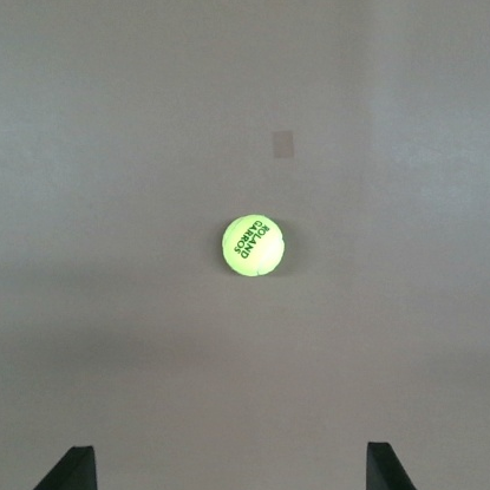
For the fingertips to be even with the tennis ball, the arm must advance 12.9 inches.
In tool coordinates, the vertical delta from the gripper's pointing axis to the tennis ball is 2.7 inches up.
